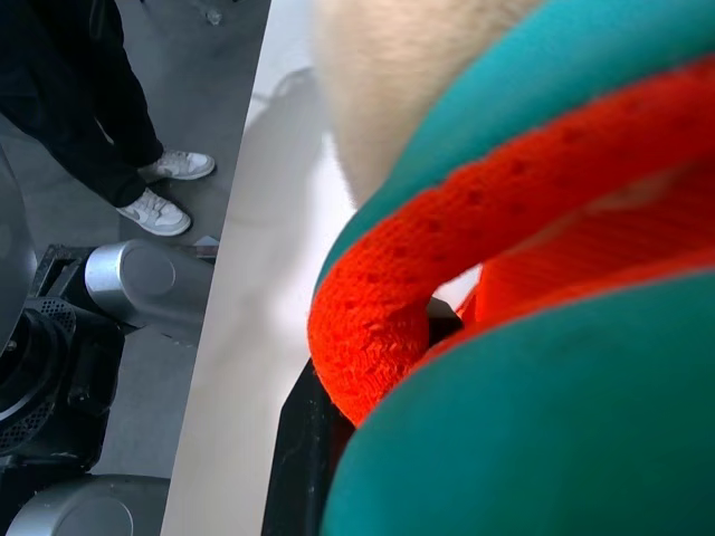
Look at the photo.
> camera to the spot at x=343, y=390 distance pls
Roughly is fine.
6 centimeters
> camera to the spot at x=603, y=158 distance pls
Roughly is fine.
4 centimeters
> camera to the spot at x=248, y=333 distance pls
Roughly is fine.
30 centimeters
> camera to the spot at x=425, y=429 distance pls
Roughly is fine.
5 centimeters
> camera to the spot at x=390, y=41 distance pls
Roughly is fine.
7 centimeters
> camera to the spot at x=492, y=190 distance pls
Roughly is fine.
5 centimeters
